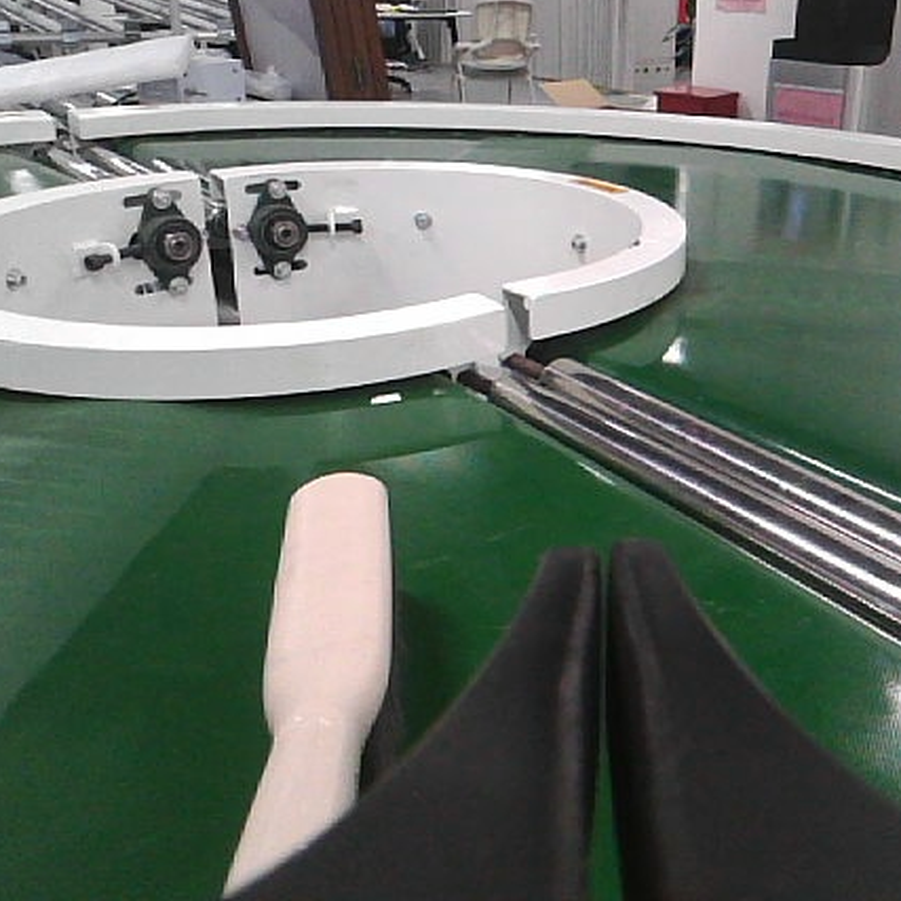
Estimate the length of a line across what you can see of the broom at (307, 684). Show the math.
Physical size ≈ 3.5 cm
Edges: (265, 677), (382, 697)
Apparent size = √((382 - 265)² + (697 - 677)²) = 119 px
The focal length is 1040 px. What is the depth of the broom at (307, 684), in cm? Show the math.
Distance = focal length × physical size / apparent size = 1040 × 3.5 / 119 = 30.6 cm
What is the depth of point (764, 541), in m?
0.488
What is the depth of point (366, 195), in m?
1.148
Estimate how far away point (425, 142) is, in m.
1.591
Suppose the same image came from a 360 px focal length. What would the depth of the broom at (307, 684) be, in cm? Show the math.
Distance = focal length × physical size / apparent size = 360 × 3.5 / 119 = 10.6 cm
